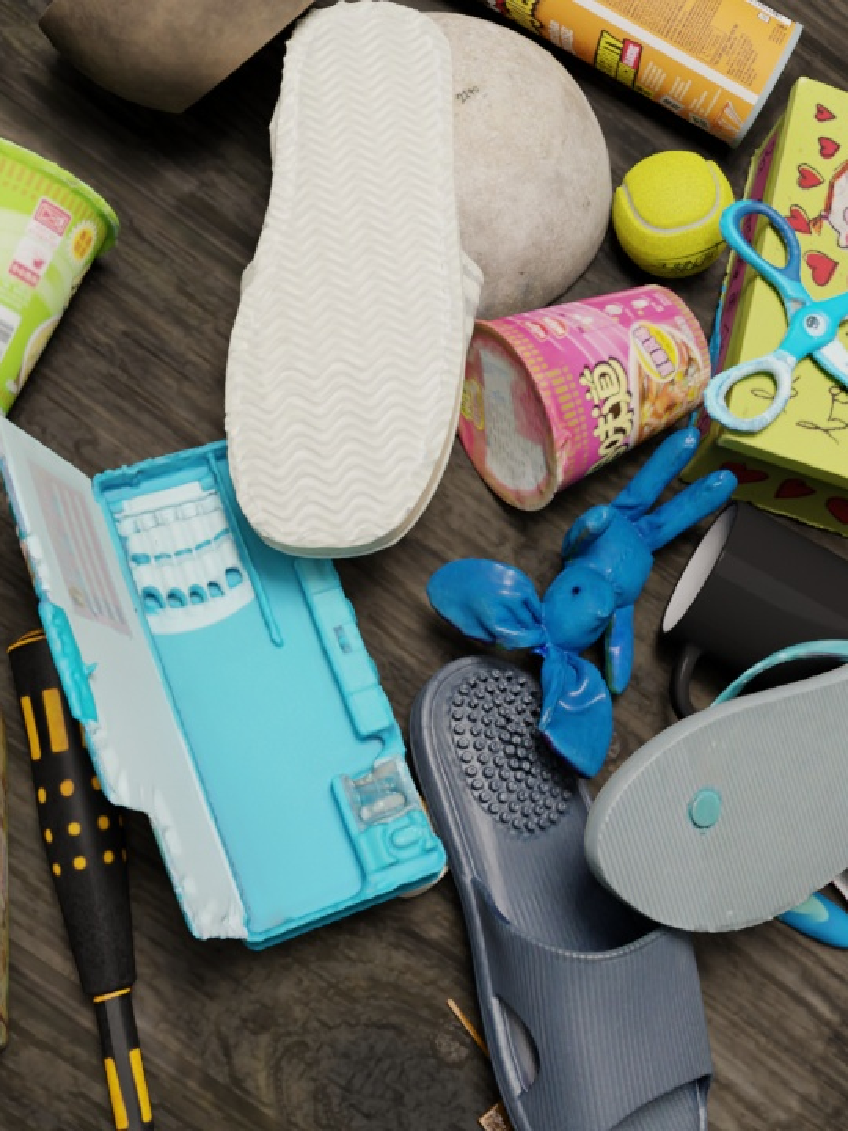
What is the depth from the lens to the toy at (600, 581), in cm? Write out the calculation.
Edge pixels: (460, 632), (698, 432)
True span across the line of sight ≈ 14.8 cm
Span in the image = √((698 - 460)² + (632 - 432)²) = 311 px
Focal length ≈ 1440 px
Distance = focal length · true span / span in the image = 1440 · 14.8 / 311 = 68.5 cm
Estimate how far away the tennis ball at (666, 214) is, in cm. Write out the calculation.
Edge pixels: (674, 150), (674, 279)
True span across the line of sight ≈ 6.9 cm
Span in the image = 279 - 150 = 129 px
Distance = focal length · true span / span in the image = 1440 · 6.9 / 129 = 77.0 cm
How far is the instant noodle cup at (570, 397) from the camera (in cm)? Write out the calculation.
Edge pixels: (464, 450), (688, 306)
True span across the line of sight ≈ 13.3 cm
Span in the image = √((688 - 464)² + (450 - 306)²) = 266 px
Distance = focal length · true span / span in the image = 1440 · 13.3 / 266 = 72.0 cm
